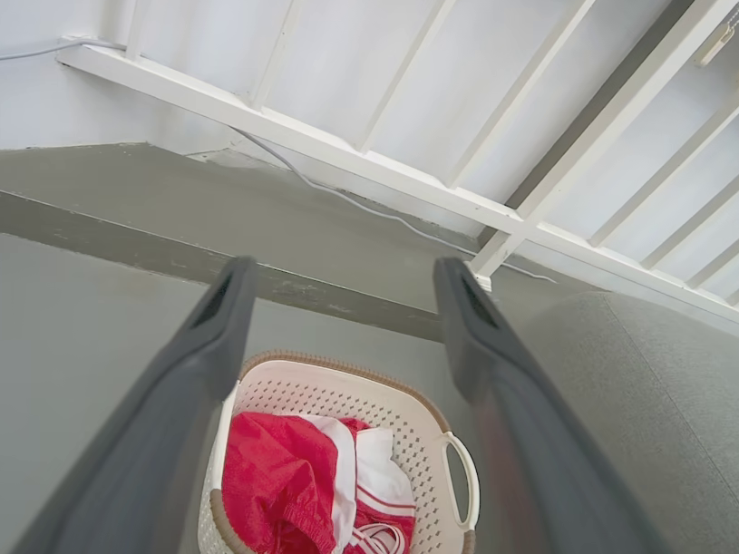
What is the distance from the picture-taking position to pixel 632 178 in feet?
3.567

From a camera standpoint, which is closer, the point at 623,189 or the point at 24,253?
the point at 24,253

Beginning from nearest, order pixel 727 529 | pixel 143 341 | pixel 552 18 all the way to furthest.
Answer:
pixel 727 529 < pixel 143 341 < pixel 552 18

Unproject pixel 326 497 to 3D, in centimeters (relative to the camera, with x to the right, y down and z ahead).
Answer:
(-4.9, 25.3, 51.8)

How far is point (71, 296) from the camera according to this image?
0.586 metres

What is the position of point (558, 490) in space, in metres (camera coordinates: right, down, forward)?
(0.025, 0.028, 0.062)

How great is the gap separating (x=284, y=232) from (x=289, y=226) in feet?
0.101

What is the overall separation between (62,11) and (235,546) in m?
0.663

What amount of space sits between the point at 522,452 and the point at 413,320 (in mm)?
813

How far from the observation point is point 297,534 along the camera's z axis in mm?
481

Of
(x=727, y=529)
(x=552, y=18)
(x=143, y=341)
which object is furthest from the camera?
(x=552, y=18)

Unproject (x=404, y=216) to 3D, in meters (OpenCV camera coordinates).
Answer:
(0.090, -0.157, 1.135)

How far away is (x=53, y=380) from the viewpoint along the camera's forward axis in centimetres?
50.2

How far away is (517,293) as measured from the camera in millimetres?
1108

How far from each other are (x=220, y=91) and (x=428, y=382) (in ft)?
2.034

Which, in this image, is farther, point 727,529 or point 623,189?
point 623,189

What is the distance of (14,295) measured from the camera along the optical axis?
543mm

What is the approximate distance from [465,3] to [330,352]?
725 millimetres

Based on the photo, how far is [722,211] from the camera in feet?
3.336

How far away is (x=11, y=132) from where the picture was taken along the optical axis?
584 mm

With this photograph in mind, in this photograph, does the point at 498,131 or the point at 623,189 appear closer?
the point at 498,131

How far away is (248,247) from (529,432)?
709mm

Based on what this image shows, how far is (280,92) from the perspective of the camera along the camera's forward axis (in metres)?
0.900
